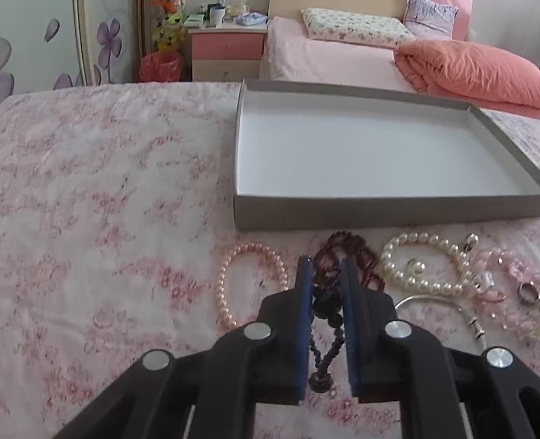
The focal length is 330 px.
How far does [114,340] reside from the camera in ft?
0.591

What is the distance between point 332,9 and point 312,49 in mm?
673

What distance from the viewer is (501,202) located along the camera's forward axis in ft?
0.801

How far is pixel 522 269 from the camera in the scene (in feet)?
0.722

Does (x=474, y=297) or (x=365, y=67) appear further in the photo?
(x=365, y=67)

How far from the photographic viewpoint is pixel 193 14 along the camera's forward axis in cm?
178.7

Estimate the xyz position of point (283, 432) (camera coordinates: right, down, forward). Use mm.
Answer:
(2, 114, 150)

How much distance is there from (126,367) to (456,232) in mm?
273

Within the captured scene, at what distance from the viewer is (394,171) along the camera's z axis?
309 millimetres

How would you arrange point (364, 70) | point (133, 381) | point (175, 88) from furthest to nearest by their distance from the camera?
point (364, 70)
point (175, 88)
point (133, 381)

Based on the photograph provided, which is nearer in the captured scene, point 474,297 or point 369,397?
point 369,397

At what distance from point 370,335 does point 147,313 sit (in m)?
0.162

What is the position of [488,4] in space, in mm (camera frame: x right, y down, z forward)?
(1670, -1697, 1764)

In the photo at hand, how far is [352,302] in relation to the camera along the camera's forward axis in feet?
0.295

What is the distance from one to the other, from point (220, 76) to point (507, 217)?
1918 millimetres

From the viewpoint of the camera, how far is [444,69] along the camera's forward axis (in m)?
1.009

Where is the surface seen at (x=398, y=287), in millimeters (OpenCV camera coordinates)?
(88, 49, 217)

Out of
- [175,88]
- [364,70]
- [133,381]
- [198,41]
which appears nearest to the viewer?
[133,381]

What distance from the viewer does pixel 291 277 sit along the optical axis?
223mm

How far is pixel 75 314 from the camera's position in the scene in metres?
0.188

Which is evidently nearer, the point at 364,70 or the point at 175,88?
the point at 175,88

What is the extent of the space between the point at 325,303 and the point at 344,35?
182.7 centimetres

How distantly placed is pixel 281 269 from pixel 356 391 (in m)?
0.161
